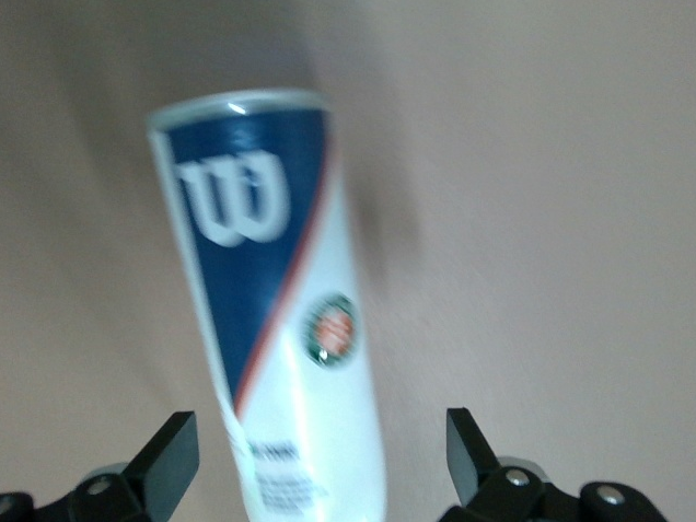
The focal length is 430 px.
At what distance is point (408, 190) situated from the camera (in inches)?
8.58

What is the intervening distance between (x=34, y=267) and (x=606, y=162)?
1.020ft

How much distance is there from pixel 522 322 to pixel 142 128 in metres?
0.227

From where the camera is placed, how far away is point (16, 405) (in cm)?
25.0

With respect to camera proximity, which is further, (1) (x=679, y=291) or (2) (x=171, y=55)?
(1) (x=679, y=291)

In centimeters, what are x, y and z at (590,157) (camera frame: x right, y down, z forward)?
(12.6, -5.4, 21.8)

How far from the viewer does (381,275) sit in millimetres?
232

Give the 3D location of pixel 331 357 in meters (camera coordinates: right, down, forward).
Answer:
(-0.006, 0.036, 0.160)

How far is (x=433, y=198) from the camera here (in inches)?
8.65

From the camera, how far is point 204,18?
0.661 feet

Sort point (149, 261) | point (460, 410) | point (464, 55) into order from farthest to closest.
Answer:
point (149, 261), point (464, 55), point (460, 410)

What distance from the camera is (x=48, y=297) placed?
23.4 cm

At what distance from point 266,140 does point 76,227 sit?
148mm

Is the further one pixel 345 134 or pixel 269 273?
pixel 345 134

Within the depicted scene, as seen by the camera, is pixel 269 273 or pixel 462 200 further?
pixel 462 200

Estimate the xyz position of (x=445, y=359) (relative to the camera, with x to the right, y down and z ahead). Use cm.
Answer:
(5.6, 5.7, 24.3)

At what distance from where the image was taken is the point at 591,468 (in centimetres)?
26.1

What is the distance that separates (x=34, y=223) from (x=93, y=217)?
0.107 ft

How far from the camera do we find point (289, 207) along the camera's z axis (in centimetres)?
14.4

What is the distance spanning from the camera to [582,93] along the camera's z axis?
21.0cm

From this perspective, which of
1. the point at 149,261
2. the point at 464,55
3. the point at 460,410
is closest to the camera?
the point at 460,410

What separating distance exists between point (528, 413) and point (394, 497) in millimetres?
99

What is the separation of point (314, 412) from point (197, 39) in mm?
180
